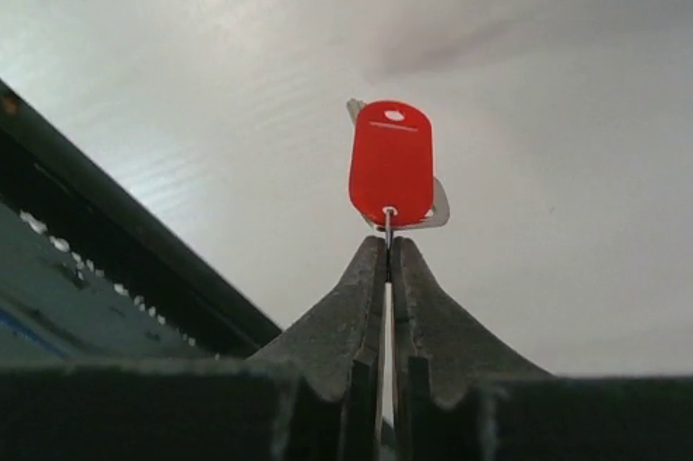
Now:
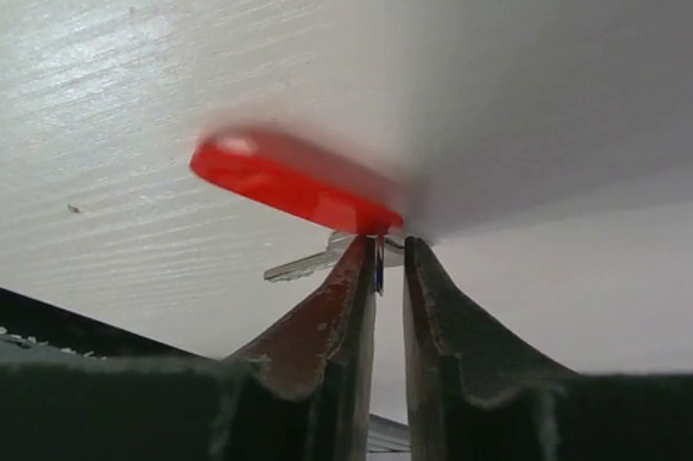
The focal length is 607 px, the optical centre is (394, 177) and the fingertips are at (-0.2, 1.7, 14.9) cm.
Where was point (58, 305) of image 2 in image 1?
[134, 197]
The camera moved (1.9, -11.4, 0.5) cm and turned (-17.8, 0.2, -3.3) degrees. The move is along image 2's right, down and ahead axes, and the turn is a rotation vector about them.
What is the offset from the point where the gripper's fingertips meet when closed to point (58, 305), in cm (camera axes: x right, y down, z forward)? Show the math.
Same point in image 1: (134, 197)
Lens distortion: small
With the camera's turn undone = (134, 197) rotated by (17.8, -0.2, 3.3) degrees = (125, -12)
Shift in y = -12 - 305 = -317 px
Pixels from centre = -12 - 177 = -189 px
Depth = (focal length · move down - pixels from centre · move ahead) / shift = (607 · (-11.4) - (-189) · 0.5) / (-317) = (-6919.8 - (-94.5)) / (-317) = -6825.3 / (-317) = 21.5 cm
Right of the camera ≈ -12.1 cm
Down from the camera ≈ 4.6 cm
Offset = (right, down, depth) - fingertips = (-12.1, 4.6, 21.5) - (-0.2, 1.7, 14.9) = (-11.9, 2.9, 6.6) cm
Between the fingers? no
